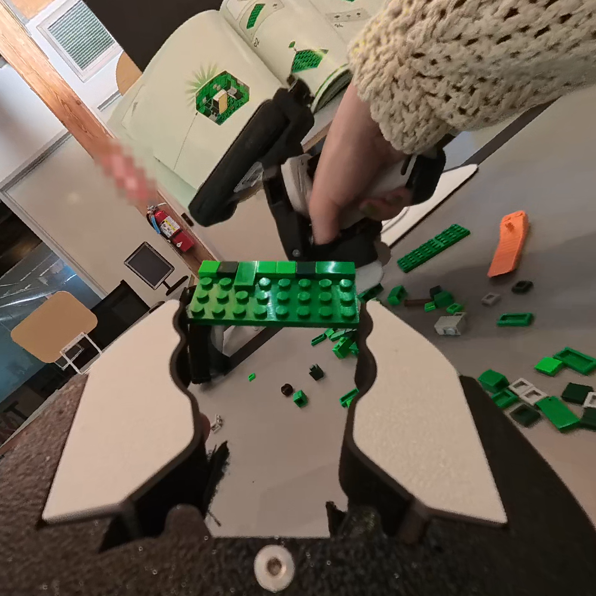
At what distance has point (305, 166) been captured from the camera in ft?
0.91

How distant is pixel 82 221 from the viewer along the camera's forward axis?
335.8 cm

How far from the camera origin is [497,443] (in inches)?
2.90

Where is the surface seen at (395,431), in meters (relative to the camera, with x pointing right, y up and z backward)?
(0.021, -0.029, -0.075)

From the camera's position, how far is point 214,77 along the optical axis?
1.309 feet

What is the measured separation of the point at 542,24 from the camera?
0.15 m

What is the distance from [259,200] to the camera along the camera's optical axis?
3.84 meters

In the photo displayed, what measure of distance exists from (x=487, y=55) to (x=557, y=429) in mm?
160

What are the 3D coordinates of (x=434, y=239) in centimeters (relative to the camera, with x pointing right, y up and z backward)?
(13.3, 5.4, -36.3)

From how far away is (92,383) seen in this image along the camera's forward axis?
0.266 ft

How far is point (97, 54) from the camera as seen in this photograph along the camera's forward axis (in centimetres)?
319.6

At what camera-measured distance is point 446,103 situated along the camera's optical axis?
18.7 cm

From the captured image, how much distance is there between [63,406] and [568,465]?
0.555 feet

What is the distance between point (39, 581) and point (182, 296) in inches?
11.03

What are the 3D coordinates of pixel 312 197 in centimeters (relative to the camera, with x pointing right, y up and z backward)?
(0.8, 6.7, -24.8)
